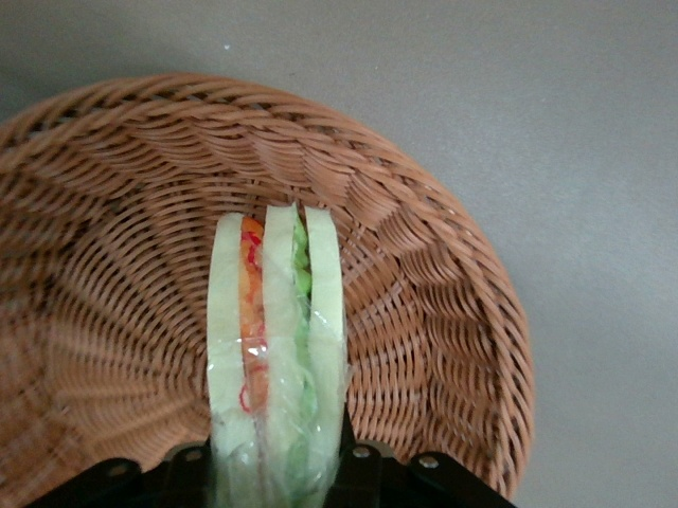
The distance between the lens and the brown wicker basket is 0.20 m.
